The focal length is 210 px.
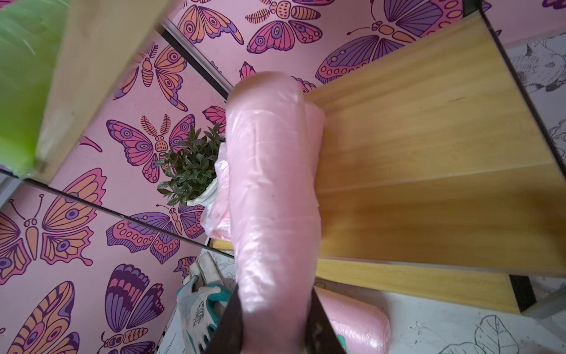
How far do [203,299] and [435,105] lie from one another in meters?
0.484

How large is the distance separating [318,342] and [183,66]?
691 millimetres

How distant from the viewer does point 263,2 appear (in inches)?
16.71

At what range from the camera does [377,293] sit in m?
0.292

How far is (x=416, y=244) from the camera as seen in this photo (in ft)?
0.448

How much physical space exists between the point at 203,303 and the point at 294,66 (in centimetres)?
54.9

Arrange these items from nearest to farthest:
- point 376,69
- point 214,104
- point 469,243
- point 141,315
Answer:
point 469,243 → point 376,69 → point 141,315 → point 214,104

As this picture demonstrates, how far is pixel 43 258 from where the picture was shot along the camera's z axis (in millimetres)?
393

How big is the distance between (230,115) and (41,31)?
114 mm

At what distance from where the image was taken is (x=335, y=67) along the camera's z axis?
1.624 ft

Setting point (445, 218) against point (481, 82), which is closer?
point (445, 218)

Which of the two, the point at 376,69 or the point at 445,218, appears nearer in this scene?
the point at 445,218

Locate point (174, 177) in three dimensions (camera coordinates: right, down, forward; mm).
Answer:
(-208, 1, 390)

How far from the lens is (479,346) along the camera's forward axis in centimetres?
22.3

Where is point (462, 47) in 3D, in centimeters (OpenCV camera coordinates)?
(14.9, -10.1, 17.9)

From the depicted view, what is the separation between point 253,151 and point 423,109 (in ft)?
0.525

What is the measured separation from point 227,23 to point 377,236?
0.551m

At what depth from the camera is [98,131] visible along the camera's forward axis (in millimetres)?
448

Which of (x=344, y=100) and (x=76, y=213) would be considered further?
(x=76, y=213)

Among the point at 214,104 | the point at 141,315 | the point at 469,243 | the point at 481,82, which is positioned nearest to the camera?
the point at 469,243

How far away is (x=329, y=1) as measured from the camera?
38.6cm

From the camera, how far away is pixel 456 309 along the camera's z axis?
9.58 inches

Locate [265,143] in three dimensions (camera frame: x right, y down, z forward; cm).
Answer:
(-0.7, -1.3, 8.4)
